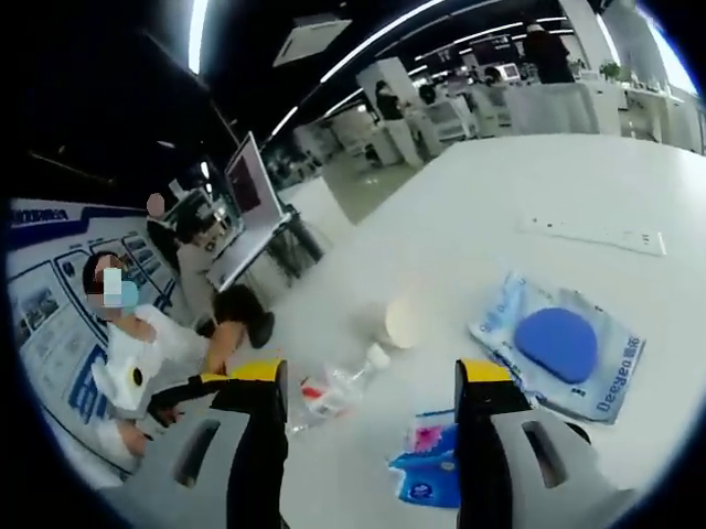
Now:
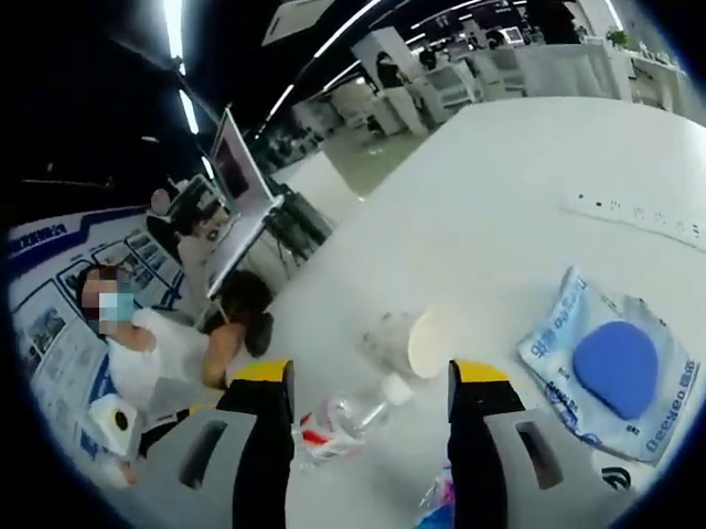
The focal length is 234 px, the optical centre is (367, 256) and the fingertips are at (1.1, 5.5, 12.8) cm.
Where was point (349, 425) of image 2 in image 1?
[341, 381]
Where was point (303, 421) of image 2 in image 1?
[303, 382]
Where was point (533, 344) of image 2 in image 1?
[481, 324]
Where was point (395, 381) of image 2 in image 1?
[377, 349]
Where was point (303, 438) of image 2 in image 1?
[303, 393]
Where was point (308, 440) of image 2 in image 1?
[307, 395]
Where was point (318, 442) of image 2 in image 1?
[315, 396]
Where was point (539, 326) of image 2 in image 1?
[486, 311]
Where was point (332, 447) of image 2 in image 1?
[326, 402]
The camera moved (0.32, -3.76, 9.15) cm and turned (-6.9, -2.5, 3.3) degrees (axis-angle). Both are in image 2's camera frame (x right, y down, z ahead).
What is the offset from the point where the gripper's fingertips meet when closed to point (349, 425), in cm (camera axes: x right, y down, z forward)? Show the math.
In image 1: (341, 381)
Lens distortion: too large to triangulate
Depth ≈ 16.8 cm
Right of the camera ≈ -1.6 cm
Down from the camera ≈ 15.1 cm
From the fingertips = (right, down, depth) − fingertips = (-1.6, 15.1, 16.8) − (1.1, 5.5, 12.8) = (-2.7, 9.6, 4.0) cm
Between the fingers? no
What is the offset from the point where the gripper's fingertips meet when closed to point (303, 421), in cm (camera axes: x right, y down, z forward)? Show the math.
In image 1: (303, 382)
Lens distortion: too large to triangulate
Depth ≈ 18.6 cm
Right of the camera ≈ -6.4 cm
Down from the camera ≈ 16.7 cm
From the fingertips = (right, down, depth) − fingertips = (-6.4, 16.7, 18.6) − (1.1, 5.5, 12.8) = (-7.5, 11.2, 5.8) cm
Between the fingers? no
